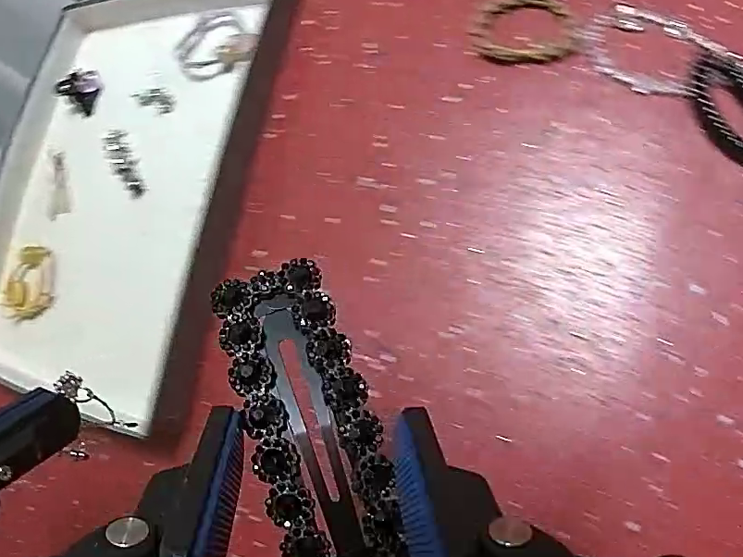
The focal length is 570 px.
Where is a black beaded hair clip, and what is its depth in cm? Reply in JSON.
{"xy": [271, 313], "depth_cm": 13.3}
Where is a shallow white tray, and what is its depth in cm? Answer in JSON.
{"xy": [127, 258], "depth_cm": 34.3}
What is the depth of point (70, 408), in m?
0.188
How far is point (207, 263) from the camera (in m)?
0.298
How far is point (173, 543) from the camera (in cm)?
7.6
